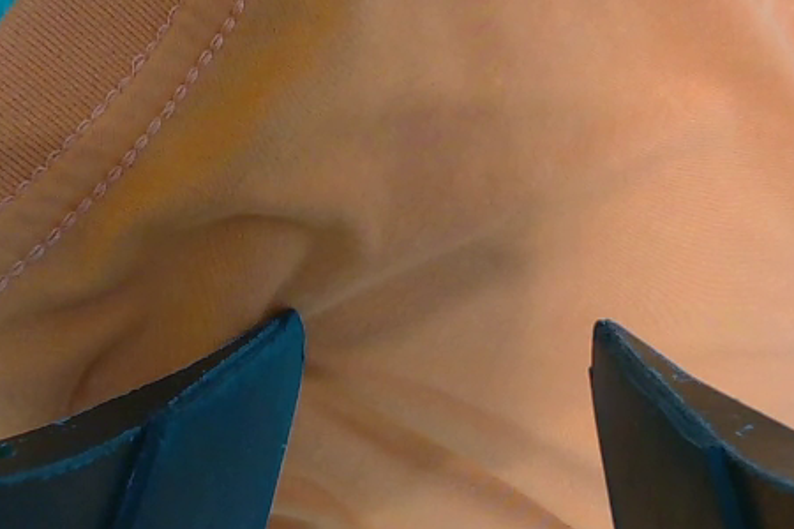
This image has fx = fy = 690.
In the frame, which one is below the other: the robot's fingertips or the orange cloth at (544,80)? the robot's fingertips
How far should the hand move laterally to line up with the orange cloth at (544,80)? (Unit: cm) right by 2.3
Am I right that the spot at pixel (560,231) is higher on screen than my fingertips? yes
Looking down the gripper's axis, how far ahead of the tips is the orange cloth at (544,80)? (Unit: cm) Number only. 5.6
